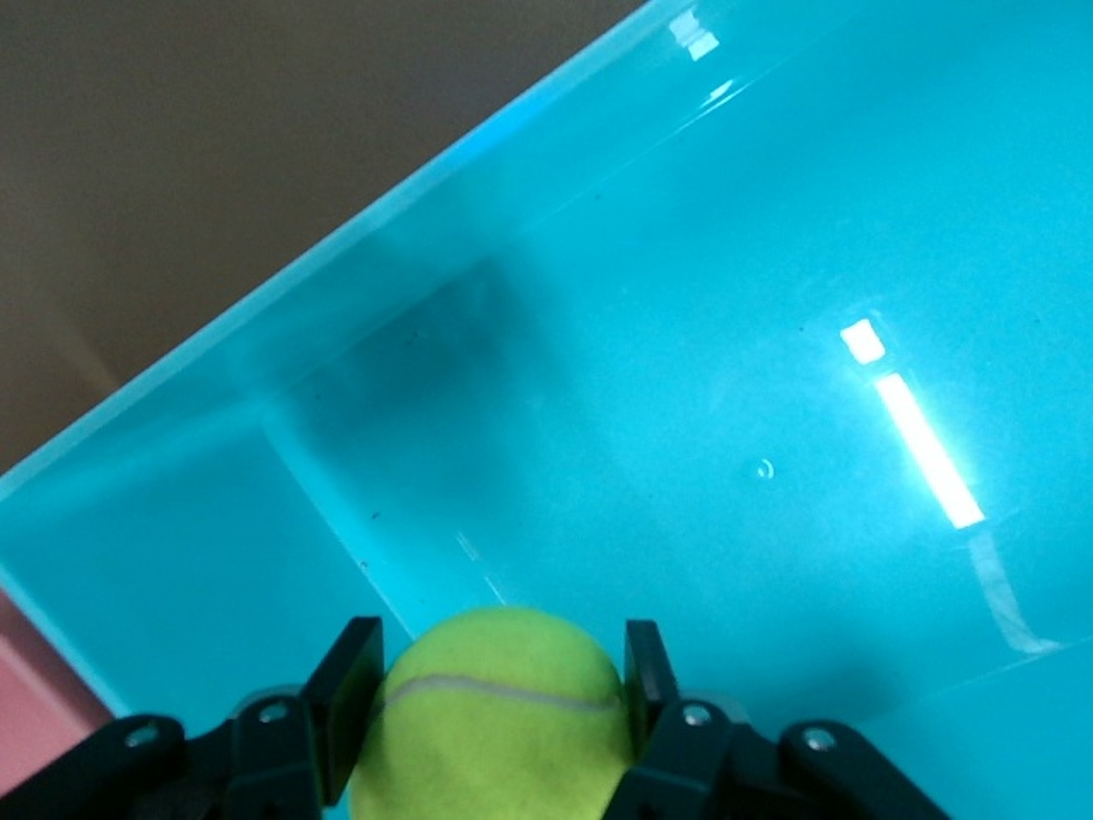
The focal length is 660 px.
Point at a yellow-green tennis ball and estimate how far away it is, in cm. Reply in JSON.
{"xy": [499, 725], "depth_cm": 12.2}
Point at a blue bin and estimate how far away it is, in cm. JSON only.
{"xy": [711, 351], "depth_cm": 21.8}
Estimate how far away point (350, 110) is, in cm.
20.9
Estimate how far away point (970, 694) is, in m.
0.233
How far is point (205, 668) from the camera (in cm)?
17.7
